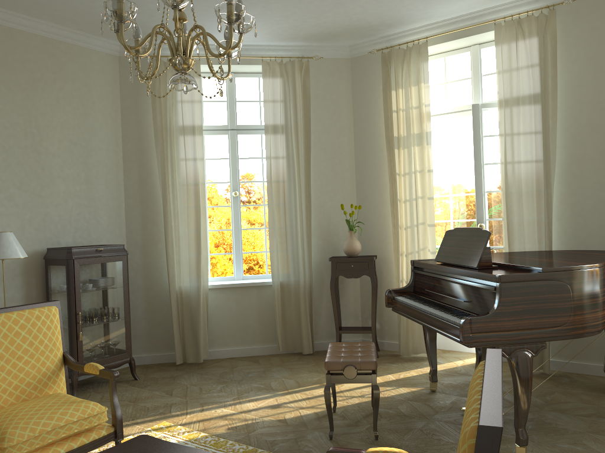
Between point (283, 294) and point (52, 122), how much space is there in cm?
305

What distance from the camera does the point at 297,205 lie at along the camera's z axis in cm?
599

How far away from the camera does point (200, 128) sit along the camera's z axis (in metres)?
5.87

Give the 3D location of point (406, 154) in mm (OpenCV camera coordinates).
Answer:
(1131, -789, 5715)

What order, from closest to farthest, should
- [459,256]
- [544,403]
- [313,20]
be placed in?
[459,256] < [544,403] < [313,20]

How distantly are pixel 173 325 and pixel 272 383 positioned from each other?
4.61 ft

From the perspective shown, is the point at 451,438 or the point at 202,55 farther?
the point at 202,55

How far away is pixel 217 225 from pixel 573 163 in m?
3.92

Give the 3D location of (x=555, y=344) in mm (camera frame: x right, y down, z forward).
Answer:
(2440, 1144, 5061)

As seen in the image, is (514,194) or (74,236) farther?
(74,236)

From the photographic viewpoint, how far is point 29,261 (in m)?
5.03

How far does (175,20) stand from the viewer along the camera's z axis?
208 centimetres

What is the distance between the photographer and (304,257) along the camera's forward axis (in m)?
6.01

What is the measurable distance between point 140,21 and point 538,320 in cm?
451

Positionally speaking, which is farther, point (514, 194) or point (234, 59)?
point (234, 59)

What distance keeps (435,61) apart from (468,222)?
189 centimetres

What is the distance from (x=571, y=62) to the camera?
16.1ft

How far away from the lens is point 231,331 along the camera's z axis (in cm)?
609

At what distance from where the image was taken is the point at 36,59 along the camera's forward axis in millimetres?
5146

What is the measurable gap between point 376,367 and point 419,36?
3.82 meters

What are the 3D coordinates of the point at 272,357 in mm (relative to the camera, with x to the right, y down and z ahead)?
(-348, 1503, 5989)

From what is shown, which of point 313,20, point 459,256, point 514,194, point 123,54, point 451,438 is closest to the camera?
point 451,438

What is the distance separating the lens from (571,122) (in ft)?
16.2
